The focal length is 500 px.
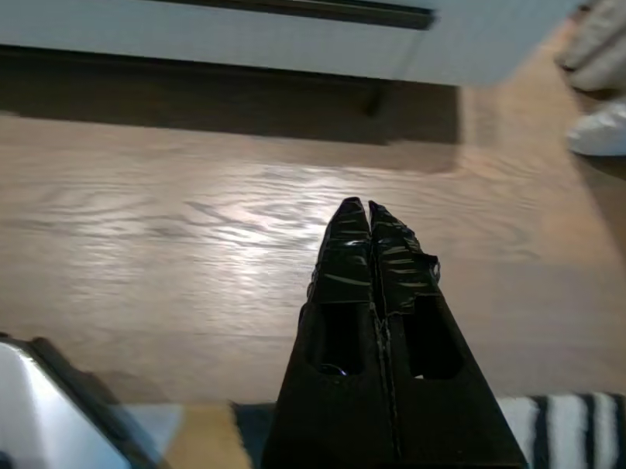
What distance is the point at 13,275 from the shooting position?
676mm

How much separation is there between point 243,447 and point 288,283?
23.0 centimetres

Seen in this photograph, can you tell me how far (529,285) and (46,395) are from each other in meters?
0.640

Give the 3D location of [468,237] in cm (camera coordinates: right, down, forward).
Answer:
(23.4, 0.6, 74.5)

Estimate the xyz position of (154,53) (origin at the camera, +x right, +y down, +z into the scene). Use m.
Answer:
(-0.195, -0.223, 0.624)

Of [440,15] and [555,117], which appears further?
[555,117]

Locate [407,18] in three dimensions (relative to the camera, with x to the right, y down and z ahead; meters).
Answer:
(0.100, -0.226, 0.527)

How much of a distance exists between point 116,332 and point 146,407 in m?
0.109

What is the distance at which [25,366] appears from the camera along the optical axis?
44.6 cm

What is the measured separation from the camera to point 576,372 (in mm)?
718

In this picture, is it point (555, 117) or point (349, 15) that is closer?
point (349, 15)

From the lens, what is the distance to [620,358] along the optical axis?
72.9 cm

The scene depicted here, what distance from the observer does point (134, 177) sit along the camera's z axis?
722mm

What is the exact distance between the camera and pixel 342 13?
20.61 inches

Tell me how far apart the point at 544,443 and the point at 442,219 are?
35.0cm

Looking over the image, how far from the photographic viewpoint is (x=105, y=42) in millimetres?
608

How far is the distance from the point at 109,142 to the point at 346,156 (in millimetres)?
347

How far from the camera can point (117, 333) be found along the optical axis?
67.4 cm

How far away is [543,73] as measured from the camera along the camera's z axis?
0.817 metres

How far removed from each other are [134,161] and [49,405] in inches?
15.15
